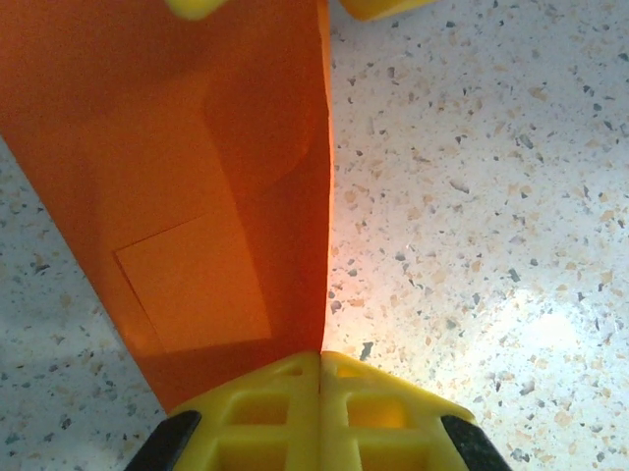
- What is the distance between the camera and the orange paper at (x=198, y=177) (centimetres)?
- about 10.3 centimetres
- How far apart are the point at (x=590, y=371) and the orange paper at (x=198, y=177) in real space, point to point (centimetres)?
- about 12.3 centimetres
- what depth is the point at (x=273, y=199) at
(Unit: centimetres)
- about 10.5 centimetres
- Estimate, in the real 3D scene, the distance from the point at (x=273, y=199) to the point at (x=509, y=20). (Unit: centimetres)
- about 9.7 centimetres
